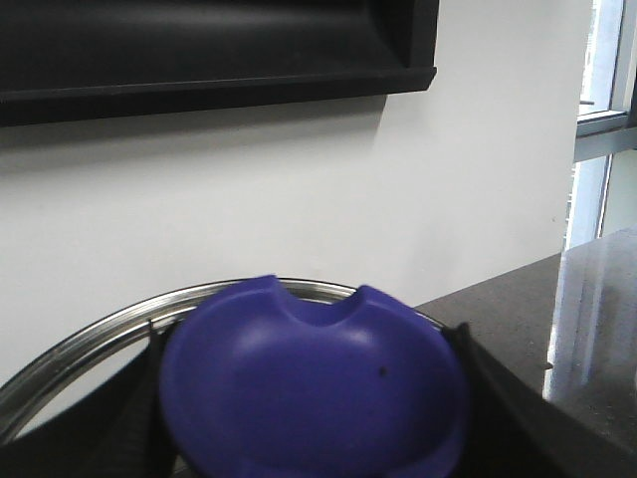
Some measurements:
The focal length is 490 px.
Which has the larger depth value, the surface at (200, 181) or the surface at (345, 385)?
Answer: surface at (200, 181)
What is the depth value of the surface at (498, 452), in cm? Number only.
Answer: 7.9
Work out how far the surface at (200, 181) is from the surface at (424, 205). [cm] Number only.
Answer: 30.8
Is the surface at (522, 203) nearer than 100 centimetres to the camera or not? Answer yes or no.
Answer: Yes.
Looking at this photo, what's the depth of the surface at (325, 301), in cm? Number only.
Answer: 20.6
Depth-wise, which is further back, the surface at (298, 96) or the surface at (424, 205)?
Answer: surface at (424, 205)
